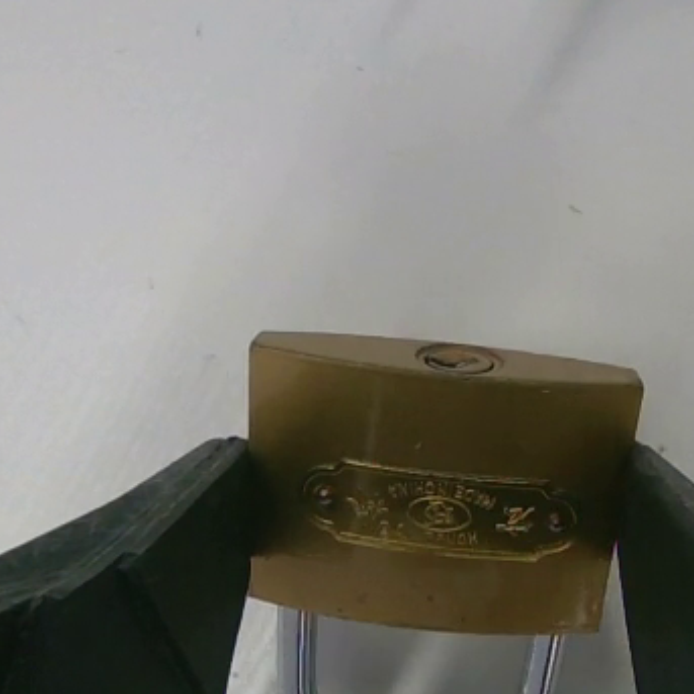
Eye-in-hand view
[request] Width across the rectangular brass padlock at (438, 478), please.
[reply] About 2.5 in.
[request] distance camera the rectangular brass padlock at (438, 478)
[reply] About 5.3 in.
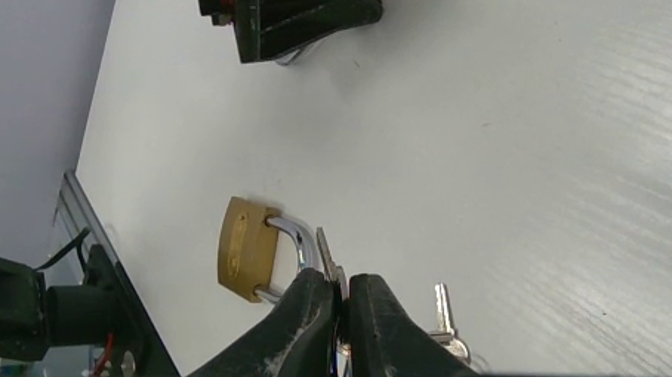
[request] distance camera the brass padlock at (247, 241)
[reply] About 15.6 in.
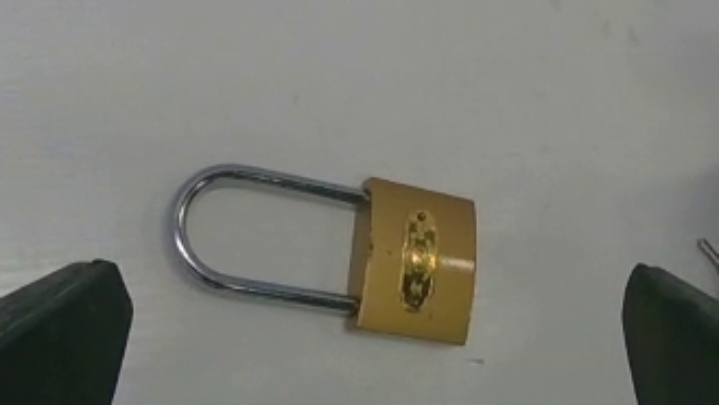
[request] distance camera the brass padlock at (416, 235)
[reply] About 12.4 in.
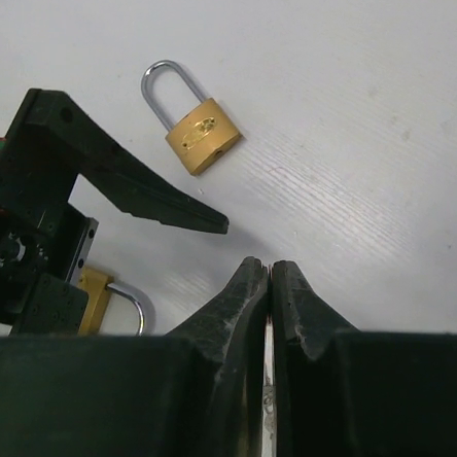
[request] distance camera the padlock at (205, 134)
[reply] About 13.7 in.
